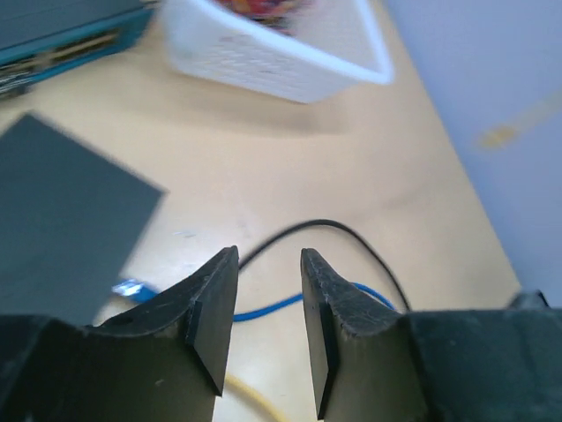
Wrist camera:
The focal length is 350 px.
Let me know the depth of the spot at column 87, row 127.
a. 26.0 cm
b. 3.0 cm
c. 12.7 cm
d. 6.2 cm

a.

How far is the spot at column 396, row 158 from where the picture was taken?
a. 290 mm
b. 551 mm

b.

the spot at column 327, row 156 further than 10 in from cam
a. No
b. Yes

b.

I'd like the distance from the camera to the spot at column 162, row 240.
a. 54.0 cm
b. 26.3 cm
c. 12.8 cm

b.

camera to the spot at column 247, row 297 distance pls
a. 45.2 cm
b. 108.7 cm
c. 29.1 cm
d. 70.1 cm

c.

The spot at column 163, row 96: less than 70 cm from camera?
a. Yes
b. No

a.

